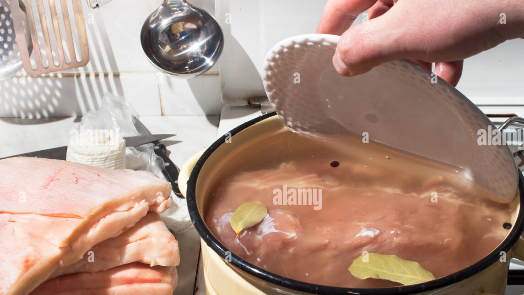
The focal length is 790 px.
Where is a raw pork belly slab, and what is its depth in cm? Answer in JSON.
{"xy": [106, 290], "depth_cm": 66.7}
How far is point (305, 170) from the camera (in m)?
0.67
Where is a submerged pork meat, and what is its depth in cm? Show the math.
Pixel: (353, 221)
Edges: (208, 214), (505, 231)
Size in pixels = √((505 - 208)² + (231 - 214)²) = 297 px
Real size ≈ 22.8 cm
Depth = focal length · real size / size in pixels = 790 · 22.8 / 297 = 60.6 cm
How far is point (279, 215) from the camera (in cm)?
60.7
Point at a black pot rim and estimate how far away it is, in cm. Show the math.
Pixel: (343, 291)
Edges: (193, 221), (491, 264)
Size in pixels = √((491 - 193)² + (264 - 221)²) = 301 px
Real size ≈ 18.9 cm
Depth = focal length · real size / size in pixels = 790 · 18.9 / 301 = 49.6 cm
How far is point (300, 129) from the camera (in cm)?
65.3
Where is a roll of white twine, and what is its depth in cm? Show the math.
Pixel: (98, 150)
Edges: (67, 148), (125, 152)
Size in pixels = √((125 - 67)² + (152 - 148)²) = 58 px
Real size ≈ 6.0 cm
Depth = focal length · real size / size in pixels = 790 · 6.0 / 58 = 81.7 cm
